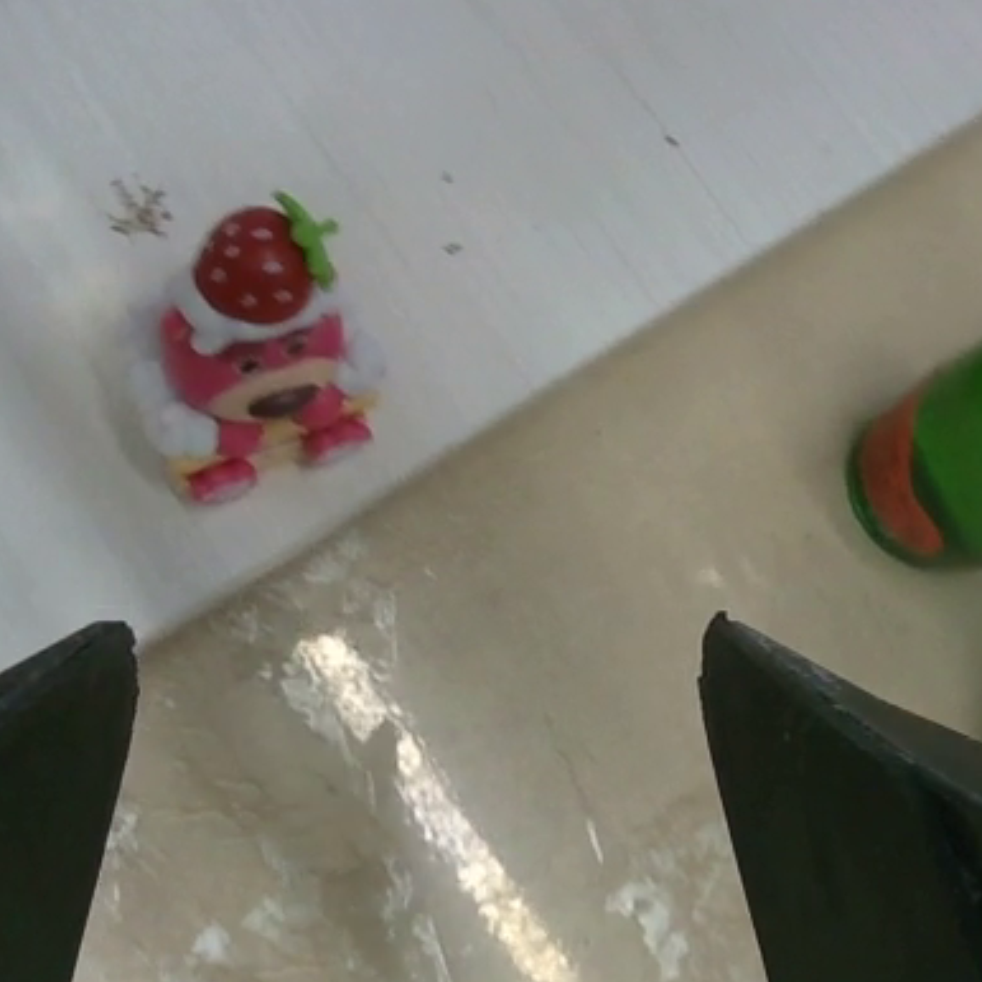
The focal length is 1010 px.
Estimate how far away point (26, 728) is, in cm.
10.9
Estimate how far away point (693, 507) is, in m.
0.324
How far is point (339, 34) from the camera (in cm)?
26.8
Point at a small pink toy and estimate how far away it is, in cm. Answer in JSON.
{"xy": [260, 377], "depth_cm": 19.2}
